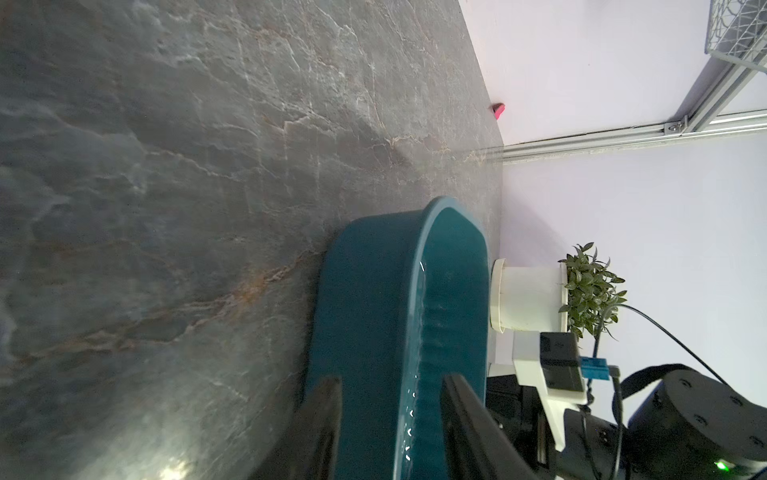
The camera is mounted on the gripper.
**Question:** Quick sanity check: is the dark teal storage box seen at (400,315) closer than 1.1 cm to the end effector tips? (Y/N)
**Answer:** N

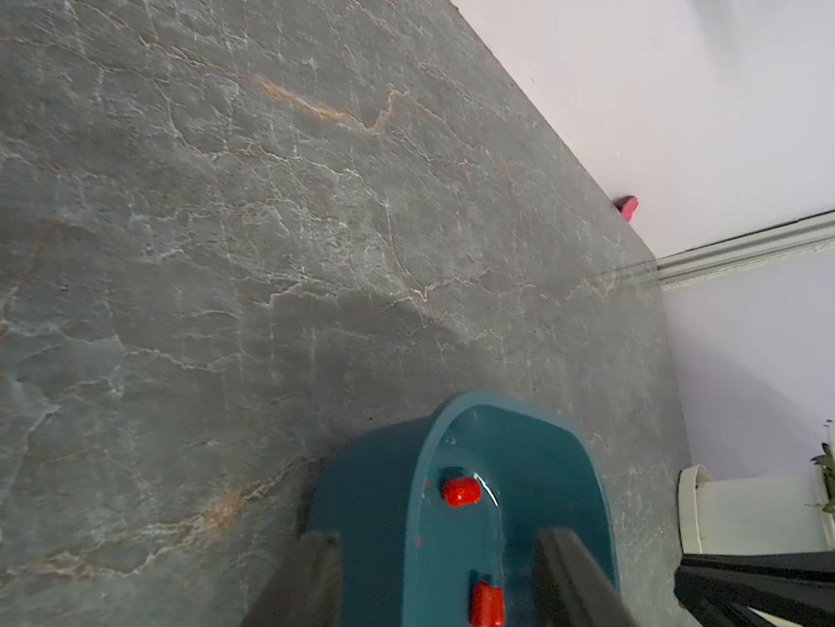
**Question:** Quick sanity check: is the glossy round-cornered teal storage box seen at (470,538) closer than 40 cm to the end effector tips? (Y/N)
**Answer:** Y

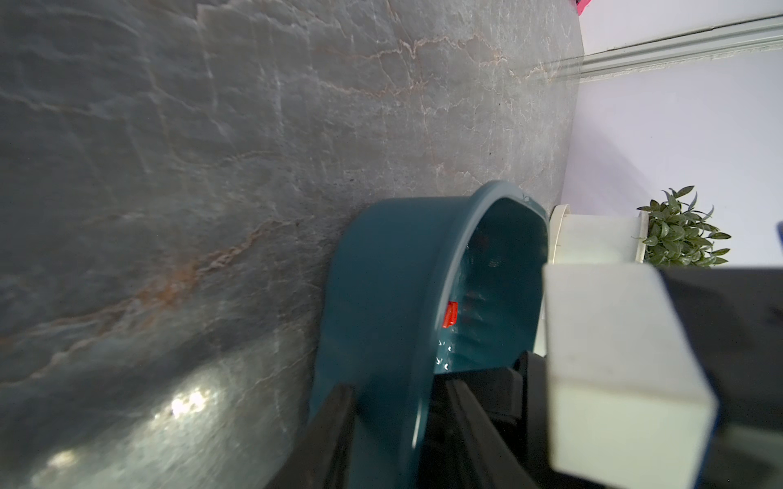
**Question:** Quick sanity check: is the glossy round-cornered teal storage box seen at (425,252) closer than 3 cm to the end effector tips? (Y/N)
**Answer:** N

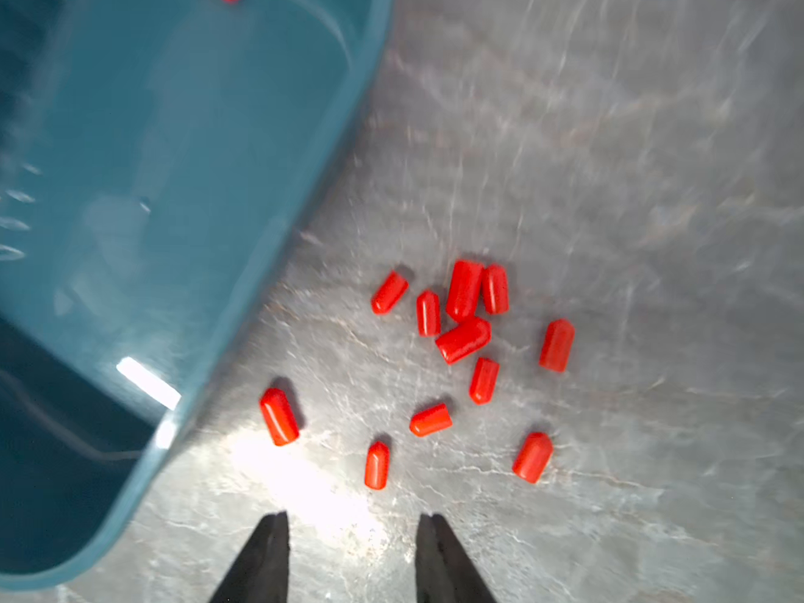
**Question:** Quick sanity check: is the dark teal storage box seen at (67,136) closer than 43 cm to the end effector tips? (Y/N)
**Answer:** Y

